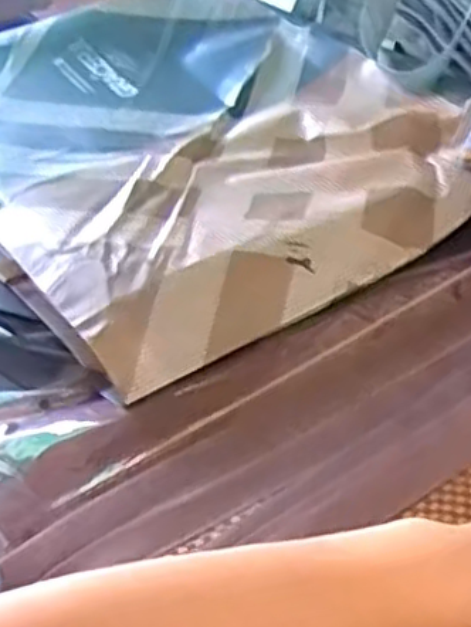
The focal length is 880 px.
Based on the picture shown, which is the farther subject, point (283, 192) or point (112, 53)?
point (112, 53)

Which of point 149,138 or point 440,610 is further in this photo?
point 149,138

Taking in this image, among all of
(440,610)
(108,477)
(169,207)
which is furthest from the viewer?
(169,207)

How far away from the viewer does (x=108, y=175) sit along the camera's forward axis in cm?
76.1

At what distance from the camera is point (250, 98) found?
0.867 meters

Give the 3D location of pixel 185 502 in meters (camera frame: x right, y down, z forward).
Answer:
(-0.029, 0.110, 0.505)

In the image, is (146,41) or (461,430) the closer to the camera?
(461,430)

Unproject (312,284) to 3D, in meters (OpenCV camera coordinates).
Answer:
(0.055, -0.020, 0.637)

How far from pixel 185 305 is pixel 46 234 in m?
0.137

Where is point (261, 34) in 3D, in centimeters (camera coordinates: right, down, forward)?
(2.8, -28.7, 94.5)

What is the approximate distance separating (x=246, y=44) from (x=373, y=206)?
33.4cm

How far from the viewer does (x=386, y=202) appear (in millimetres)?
686

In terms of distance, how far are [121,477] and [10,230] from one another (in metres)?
0.258

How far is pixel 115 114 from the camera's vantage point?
0.857 m

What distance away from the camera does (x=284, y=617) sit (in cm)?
29.0

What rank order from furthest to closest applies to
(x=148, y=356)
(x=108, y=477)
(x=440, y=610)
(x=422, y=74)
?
(x=422, y=74)
(x=148, y=356)
(x=108, y=477)
(x=440, y=610)

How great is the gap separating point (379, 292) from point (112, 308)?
19.4 cm

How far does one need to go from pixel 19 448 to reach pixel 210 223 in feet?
0.750

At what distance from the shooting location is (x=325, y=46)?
907 millimetres

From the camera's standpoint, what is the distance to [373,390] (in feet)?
1.903

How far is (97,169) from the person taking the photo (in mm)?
772

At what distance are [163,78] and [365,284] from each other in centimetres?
39.4

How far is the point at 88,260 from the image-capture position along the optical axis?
641mm
